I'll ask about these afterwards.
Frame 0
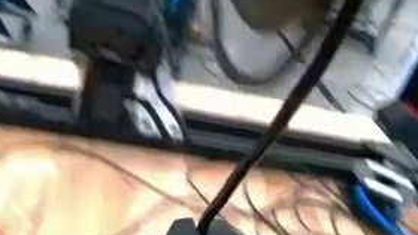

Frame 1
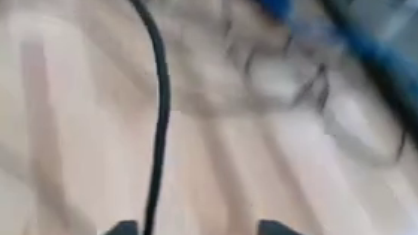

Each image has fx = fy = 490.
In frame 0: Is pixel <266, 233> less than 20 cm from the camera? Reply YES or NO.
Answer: NO.
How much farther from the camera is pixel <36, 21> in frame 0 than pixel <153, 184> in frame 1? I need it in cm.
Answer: 247.0
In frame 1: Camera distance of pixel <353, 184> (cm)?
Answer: 35.2
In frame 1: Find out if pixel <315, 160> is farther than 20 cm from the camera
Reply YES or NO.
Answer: YES.
